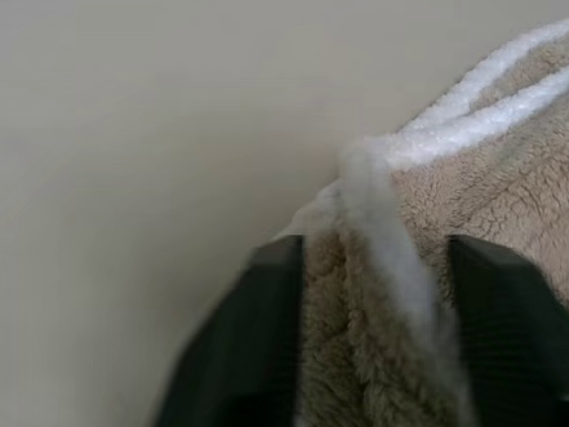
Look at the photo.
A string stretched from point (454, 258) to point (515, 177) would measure 37 mm.
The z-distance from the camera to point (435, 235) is 106 mm.
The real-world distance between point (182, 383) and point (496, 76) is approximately 116 mm.
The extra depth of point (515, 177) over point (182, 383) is 41 mm.
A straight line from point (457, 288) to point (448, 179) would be 35 mm long.
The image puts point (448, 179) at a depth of 112 mm.
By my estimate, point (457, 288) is 84 mm from the camera.
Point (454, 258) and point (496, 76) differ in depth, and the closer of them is point (454, 258).
